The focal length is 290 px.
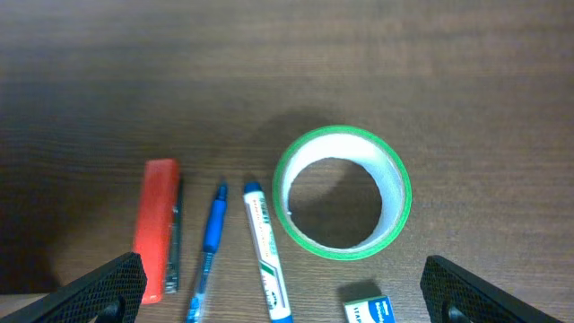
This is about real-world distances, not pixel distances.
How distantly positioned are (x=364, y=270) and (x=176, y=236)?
0.151 metres

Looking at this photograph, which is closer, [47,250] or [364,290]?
[364,290]

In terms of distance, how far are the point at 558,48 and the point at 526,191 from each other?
0.479 ft

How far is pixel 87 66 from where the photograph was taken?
0.294m

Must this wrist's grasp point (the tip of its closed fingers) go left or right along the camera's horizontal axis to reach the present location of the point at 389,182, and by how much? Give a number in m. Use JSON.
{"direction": "right", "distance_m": 0.072}

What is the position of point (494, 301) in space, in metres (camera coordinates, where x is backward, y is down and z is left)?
(-0.064, 0.031, -0.047)

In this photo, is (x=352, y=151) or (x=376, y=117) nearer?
(x=352, y=151)

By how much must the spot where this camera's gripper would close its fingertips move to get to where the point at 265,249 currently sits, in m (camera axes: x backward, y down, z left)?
(-0.122, 0.032, 0.014)

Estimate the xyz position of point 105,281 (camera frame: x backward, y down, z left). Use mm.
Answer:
(-75, 31, 46)

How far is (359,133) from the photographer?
0.201m

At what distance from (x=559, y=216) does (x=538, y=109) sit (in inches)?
3.65

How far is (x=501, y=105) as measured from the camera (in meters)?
0.255

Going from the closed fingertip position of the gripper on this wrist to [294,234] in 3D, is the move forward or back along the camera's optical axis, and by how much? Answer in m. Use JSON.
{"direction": "forward", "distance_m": 0.090}

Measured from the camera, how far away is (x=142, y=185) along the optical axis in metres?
0.253

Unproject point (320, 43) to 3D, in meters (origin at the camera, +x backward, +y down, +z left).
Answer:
(-0.286, -0.115, -0.036)

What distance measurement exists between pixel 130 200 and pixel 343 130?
0.189 meters

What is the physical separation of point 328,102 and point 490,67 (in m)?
0.154

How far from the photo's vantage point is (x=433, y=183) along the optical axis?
9.38 inches

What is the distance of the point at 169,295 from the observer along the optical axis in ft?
0.739

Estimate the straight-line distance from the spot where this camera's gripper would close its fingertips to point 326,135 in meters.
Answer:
0.124

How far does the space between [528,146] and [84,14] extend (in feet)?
1.491

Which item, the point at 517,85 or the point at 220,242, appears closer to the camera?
the point at 220,242

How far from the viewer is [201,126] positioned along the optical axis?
267 millimetres

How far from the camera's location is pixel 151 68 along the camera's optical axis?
288 mm

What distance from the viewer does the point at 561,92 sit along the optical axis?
0.255 metres
